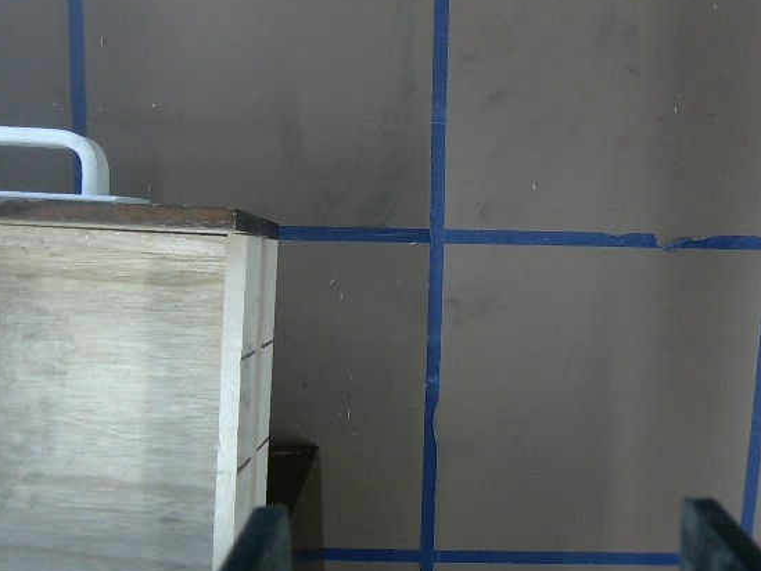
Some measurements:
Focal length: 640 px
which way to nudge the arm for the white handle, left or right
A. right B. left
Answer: B. left
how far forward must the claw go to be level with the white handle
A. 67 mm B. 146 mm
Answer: B. 146 mm
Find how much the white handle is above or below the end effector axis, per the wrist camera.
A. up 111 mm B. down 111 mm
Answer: A. up 111 mm
